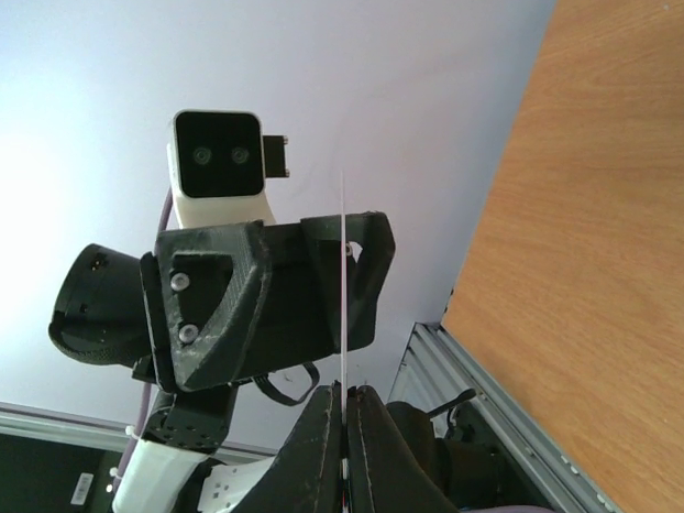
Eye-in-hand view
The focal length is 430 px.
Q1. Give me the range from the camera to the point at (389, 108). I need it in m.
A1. 0.632m

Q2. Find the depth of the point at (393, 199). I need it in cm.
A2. 66.7cm

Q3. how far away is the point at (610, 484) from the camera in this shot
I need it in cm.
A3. 31.6cm

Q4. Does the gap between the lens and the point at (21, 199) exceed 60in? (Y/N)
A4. N

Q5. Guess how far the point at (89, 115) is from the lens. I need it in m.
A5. 0.566m

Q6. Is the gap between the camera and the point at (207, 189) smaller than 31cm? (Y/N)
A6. Y

